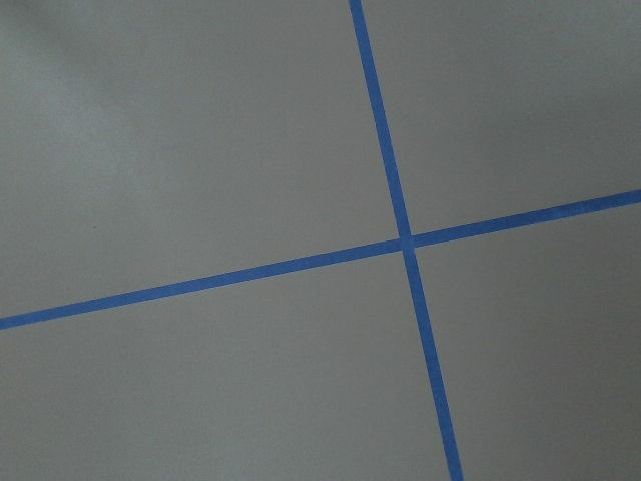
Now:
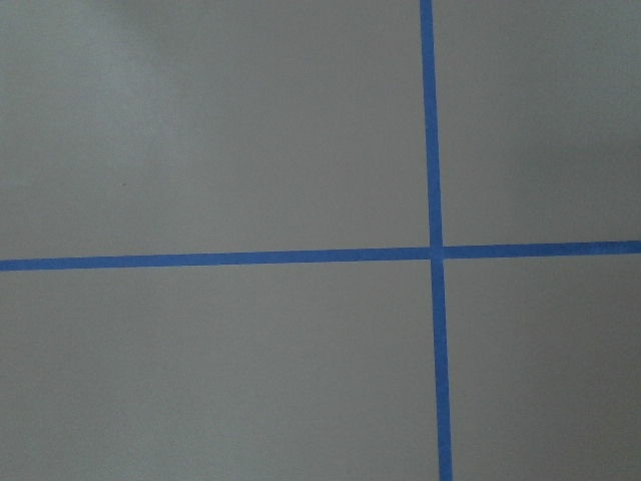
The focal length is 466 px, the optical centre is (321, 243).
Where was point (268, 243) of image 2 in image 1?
[243, 260]
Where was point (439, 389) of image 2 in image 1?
[431, 375]
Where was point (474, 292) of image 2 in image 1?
[449, 275]
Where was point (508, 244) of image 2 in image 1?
[473, 222]
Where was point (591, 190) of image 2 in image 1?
[544, 158]
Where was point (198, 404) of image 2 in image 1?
[201, 430]
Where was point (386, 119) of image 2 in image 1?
[336, 122]
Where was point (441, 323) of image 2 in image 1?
[422, 310]
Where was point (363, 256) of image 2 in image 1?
[336, 258]
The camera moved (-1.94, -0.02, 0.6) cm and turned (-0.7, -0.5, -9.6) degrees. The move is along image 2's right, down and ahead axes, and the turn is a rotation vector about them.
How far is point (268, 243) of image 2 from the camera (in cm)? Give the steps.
In image 1: (243, 260)
Lens distortion: small
Corrected for the turn = (243, 260) rotated by (0.7, 0.5, 9.6) degrees = (246, 241)
Disparity in x = 246 − 268 = -22 px
Pixels from centre = 246 − 321 = -75 px
Depth = (focal length × move right − pixels from centre × move ahead) ÷ disparity = (466 × (-1.94) − (-75) × 0.6) ÷ (-22) = (-904.04 − (-45)) ÷ (-22) = -859.04 ÷ (-22) = 39.0 cm
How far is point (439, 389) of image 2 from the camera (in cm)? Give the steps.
In image 1: (431, 375)
Lens distortion: small
Corrected for the turn = (431, 375) rotated by (0.7, 0.5, 9.6) degrees = (412, 386)
Disparity in x = 412 − 439 = -27 px
Pixels from centre = 412 − 321 = 91 px
Depth = (focal length × move right − pixels from centre × move ahead) ÷ disparity = (466 × (-1.94) − 91 × 0.6) ÷ (-27) = (-904.04 − 54.6) ÷ (-27) = -958.64 ÷ (-27) = 35.5 cm
